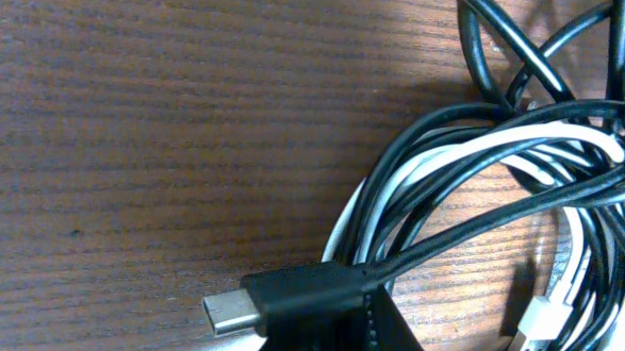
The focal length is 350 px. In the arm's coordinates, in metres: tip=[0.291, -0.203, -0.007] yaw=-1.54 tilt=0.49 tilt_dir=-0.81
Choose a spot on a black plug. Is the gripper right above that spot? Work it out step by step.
Black plug: pixel (270, 297)
Going straight down, the gripper lands at: (332, 293)
Gap right in the image ≈ -0.023 m
Gap up in the image ≈ 0.015 m
Image right, in the arm's axes = (cos(yaw), sin(yaw)) = (cos(-1.54), sin(-1.54)) = (0.031, -1.000)
Image up, in the arm's axes = (-sin(yaw), cos(yaw)) = (1.000, 0.031)
Move = gap right × image right + gap up × image up = -0.023 × (0.031, -1.000) + 0.015 × (1.000, 0.031) = (0.014, 0.023) m
New position = tip + move = (0.291, -0.203) + (0.014, 0.023) = (0.305, -0.180) m
Distance to move = √(0.014² + 0.023²) = 0.027 m
Lined up (within 0.02 m)? 0.027 ≥ 0.02, so no
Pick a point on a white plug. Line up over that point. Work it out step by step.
White plug: pixel (538, 328)
Going straight down, the gripper lands at: (332, 293)
Gap right in the image ≈ 0.069 m
Gap up in the image ≈ -0.018 m
Image right, in the arm's axes = (cos(yaw), sin(yaw)) = (cos(-1.54), sin(-1.54)) = (0.031, -1.000)
Image up, in the arm's axes = (-sin(yaw), cos(yaw)) = (1.000, 0.031)
Move = gap right × image right + gap up × image up = 0.069 × (0.031, -1.000) + (-0.018) × (1.000, 0.031) = (-0.016, -0.070) m
New position = tip + move = (0.291, -0.203) + (-0.016, -0.070) = (0.275, -0.273) m
Distance to move = √((-0.016)² + (-0.070)²) = 0.072 m
Lined up before the move (within 0.02 m)? 0.072 ≥ 0.02, so no
